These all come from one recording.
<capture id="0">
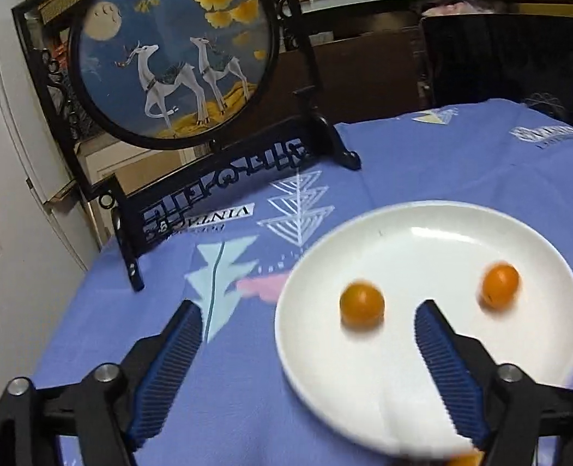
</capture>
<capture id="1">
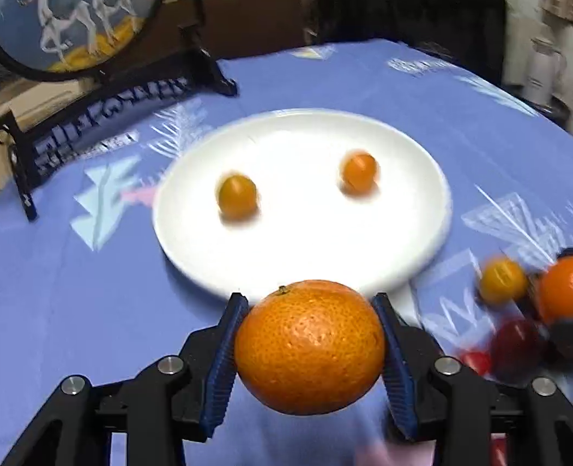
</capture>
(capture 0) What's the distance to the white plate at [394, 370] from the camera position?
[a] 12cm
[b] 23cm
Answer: [b] 23cm
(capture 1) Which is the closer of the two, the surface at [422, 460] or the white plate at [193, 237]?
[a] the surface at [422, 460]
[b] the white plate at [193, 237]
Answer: [a] the surface at [422, 460]
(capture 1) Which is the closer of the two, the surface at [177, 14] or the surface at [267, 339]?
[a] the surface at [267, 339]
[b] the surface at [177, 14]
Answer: [a] the surface at [267, 339]
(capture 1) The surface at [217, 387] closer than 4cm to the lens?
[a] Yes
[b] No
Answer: [b] No
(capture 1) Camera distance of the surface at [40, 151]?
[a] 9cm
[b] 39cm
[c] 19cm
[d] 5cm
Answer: [b] 39cm
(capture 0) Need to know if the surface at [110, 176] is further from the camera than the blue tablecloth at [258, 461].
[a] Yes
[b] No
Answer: [a] Yes
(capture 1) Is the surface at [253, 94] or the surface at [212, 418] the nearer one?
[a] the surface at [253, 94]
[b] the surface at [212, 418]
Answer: [b] the surface at [212, 418]
